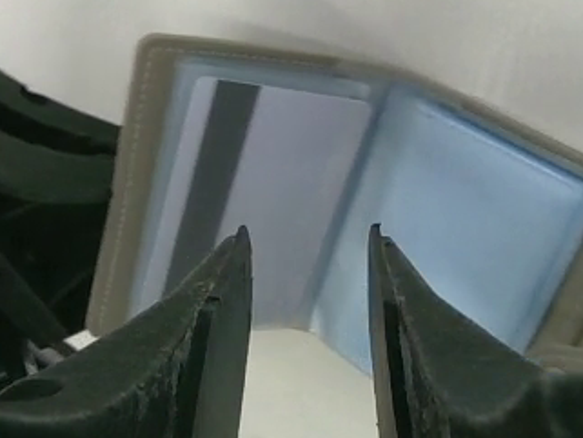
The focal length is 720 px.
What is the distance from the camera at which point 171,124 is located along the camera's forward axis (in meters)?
0.193

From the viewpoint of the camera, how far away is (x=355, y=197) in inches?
8.84

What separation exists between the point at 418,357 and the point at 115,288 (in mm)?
145

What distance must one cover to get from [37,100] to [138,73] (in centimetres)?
4.4

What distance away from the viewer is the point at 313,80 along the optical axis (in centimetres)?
20.5

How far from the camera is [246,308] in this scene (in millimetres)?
139

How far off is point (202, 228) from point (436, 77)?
8.3 centimetres

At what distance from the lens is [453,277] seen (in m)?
0.214

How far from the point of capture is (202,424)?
9.8cm

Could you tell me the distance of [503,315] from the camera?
208 mm

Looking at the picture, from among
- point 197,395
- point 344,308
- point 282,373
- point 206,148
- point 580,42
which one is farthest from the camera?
point 282,373

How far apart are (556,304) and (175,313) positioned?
13.2cm

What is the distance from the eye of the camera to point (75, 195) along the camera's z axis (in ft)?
0.637

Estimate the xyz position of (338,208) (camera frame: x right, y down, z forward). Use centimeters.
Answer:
(1.5, -0.4, 22.8)

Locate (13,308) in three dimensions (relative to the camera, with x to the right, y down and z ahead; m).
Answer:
(-0.076, 0.024, 0.204)

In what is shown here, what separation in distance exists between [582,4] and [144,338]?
0.144 meters

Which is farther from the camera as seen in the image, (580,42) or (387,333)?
(580,42)

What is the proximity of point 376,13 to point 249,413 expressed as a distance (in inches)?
6.79

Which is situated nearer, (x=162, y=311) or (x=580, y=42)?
(x=162, y=311)

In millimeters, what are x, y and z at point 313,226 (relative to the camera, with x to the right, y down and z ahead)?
(7, 2, 230)

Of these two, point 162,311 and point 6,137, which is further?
point 6,137

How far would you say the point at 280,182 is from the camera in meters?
0.217

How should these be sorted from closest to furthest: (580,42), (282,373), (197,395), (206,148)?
1. (197,395)
2. (580,42)
3. (206,148)
4. (282,373)
